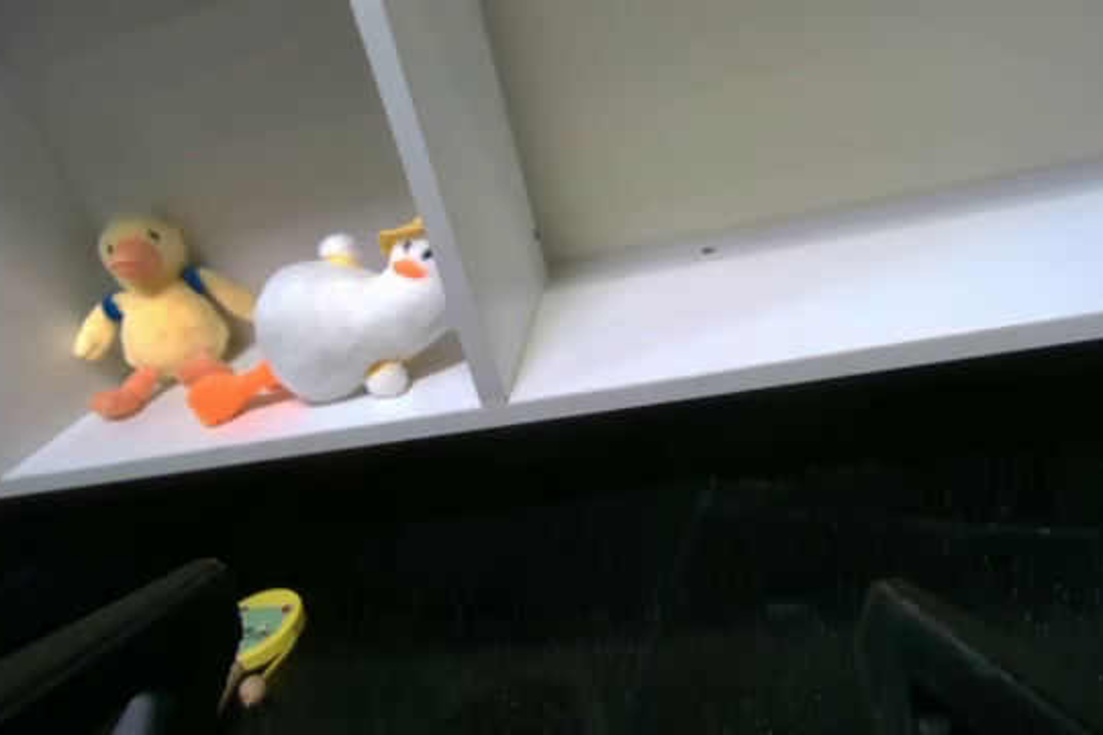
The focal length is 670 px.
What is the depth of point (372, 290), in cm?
34.2
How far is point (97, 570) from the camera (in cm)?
44.3
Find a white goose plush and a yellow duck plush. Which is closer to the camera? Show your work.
White goose plush: pixel (348, 319), depth ≈ 34.0 cm
Yellow duck plush: pixel (158, 309), depth ≈ 43.7 cm
Depths: 34.0 < 43.7
Answer: white goose plush
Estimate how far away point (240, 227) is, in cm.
45.9
